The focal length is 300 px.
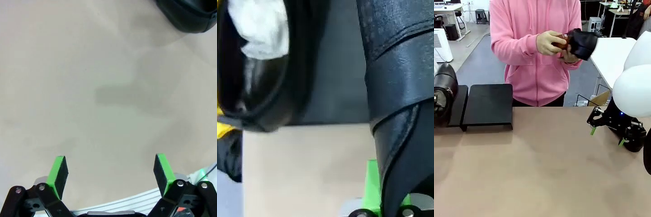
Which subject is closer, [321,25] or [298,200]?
[321,25]

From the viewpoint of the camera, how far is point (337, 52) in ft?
0.918

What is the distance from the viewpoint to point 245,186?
1.225 feet

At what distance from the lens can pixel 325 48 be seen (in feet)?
0.927

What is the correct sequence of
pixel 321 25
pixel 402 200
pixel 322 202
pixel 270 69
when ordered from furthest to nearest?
pixel 322 202 > pixel 321 25 > pixel 270 69 > pixel 402 200

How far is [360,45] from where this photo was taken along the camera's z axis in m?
0.275

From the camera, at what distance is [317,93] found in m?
0.289

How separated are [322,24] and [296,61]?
0.285 feet

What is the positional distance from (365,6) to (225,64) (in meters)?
0.157

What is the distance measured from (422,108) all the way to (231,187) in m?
1.424

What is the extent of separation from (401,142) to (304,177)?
0.910 ft

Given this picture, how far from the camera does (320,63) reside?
28.5 cm

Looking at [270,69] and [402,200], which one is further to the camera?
[270,69]

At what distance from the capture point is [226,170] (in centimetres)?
88.0

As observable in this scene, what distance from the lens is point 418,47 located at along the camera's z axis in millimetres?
90

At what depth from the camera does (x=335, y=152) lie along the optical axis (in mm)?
348

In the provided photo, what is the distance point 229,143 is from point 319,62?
64.9 centimetres

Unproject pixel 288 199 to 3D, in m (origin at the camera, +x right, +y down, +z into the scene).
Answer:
(-0.048, 0.110, 0.357)

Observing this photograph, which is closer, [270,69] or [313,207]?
[270,69]

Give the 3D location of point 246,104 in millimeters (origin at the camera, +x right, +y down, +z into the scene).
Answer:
(-69, -4, 257)

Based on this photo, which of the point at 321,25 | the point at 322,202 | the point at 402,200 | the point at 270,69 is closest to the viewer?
the point at 402,200

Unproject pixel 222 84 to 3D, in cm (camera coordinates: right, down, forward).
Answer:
(-8.1, -1.8, 22.7)

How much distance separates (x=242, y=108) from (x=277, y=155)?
0.417 feet
